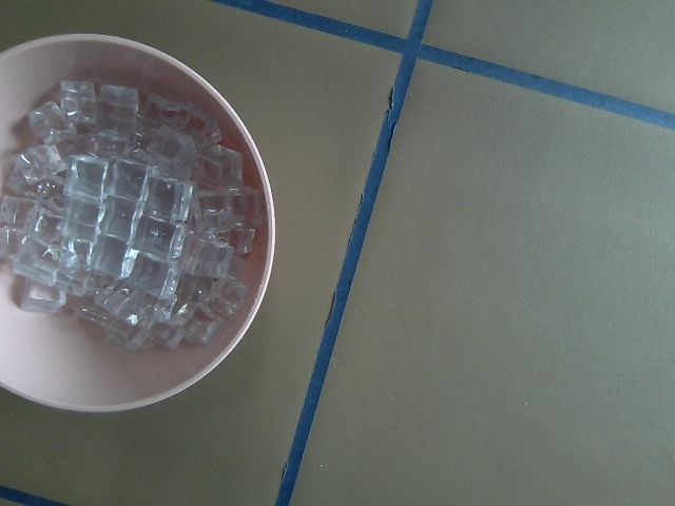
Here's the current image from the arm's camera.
**Between the point at (205, 231) and the point at (657, 279), which is nearer the lens?**
The point at (205, 231), it seems.

**please estimate depth for the point at (364, 420)
Report lengths in cm. No need to be exact.**
Roughly 36 cm from the viewpoint.

**the camera and the point at (504, 450) more than 20 cm apart? Yes or no?**
Yes.

